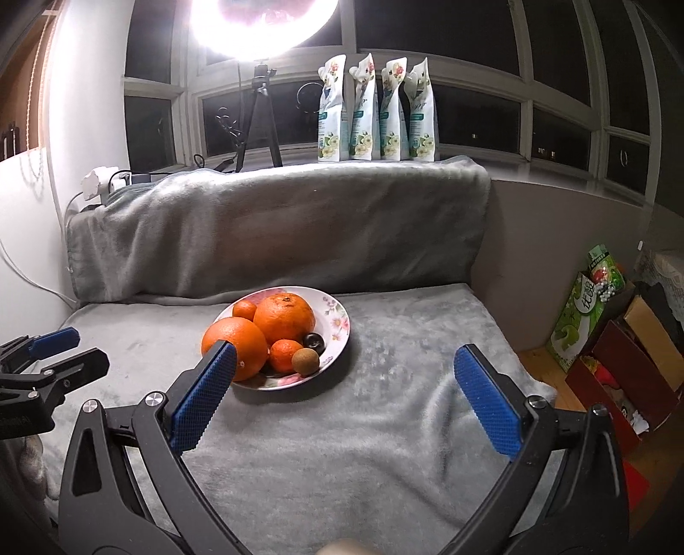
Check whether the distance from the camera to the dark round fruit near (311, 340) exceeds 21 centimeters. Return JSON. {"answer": true}
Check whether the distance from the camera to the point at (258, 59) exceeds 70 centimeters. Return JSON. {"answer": false}
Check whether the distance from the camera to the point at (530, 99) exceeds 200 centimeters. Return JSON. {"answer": false}
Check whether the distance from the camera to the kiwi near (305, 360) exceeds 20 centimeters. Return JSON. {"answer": true}
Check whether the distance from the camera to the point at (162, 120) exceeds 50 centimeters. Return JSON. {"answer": true}
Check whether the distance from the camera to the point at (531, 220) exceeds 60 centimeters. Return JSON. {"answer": false}
